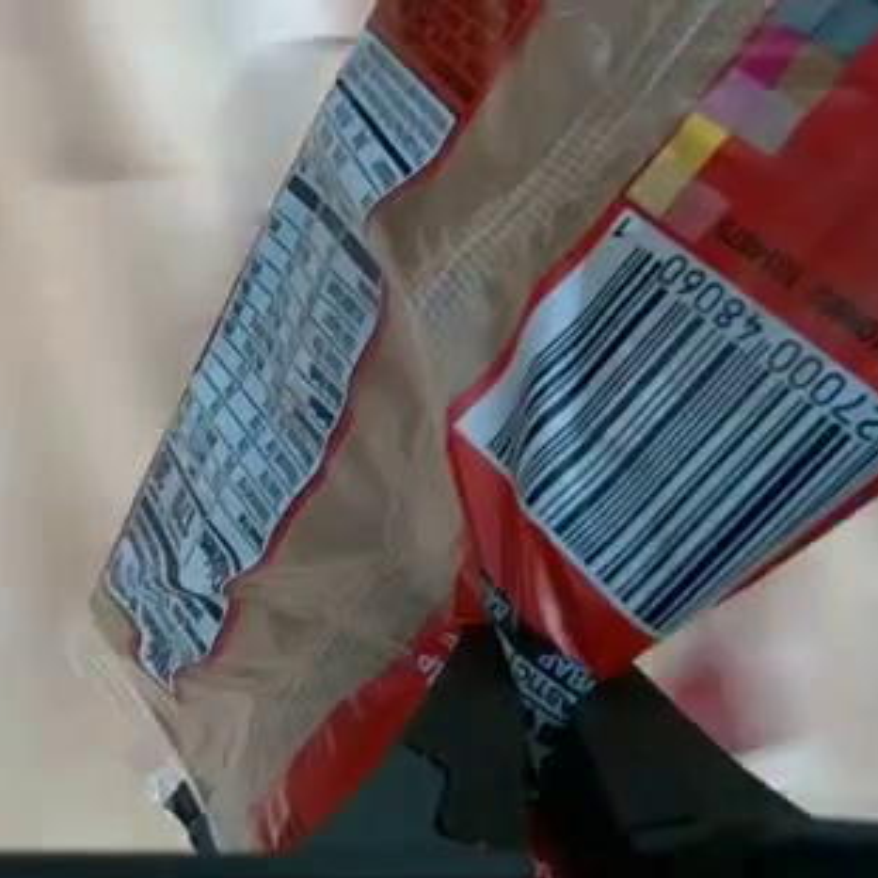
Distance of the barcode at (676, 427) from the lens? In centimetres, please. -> about 9 centimetres
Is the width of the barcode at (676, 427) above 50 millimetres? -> no
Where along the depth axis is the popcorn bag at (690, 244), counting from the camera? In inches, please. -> about 3 inches
